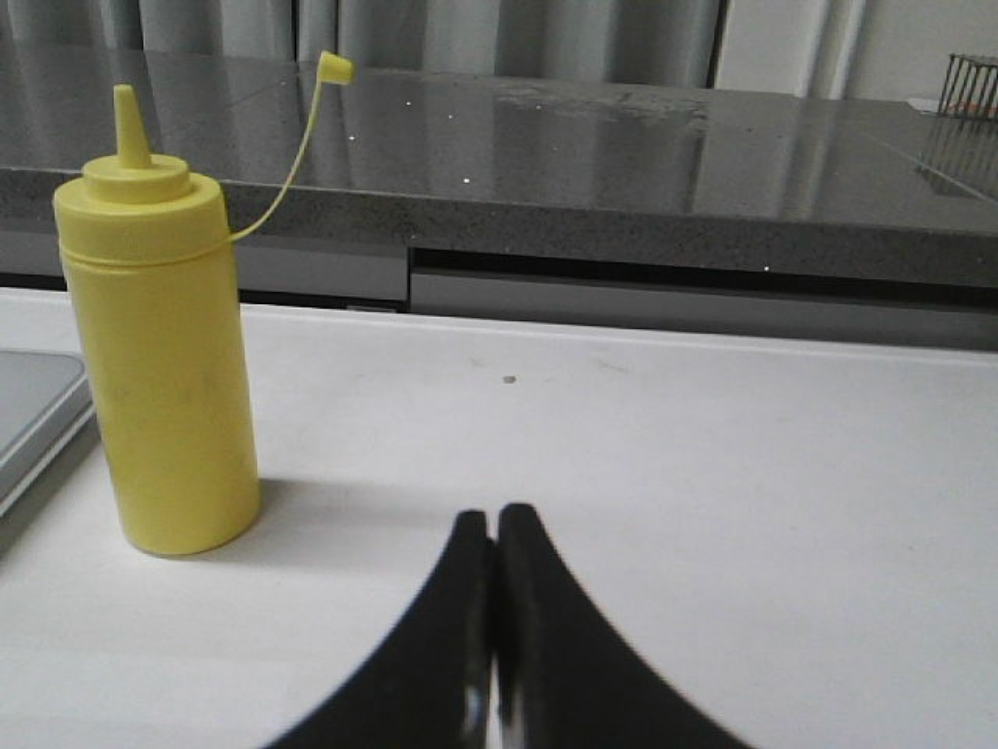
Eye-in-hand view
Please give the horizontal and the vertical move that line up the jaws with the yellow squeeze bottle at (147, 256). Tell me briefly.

Correction is 13 centimetres to the left and 1 centimetre up.

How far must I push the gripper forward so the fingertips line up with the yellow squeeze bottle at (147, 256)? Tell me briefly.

It's 18 centimetres.

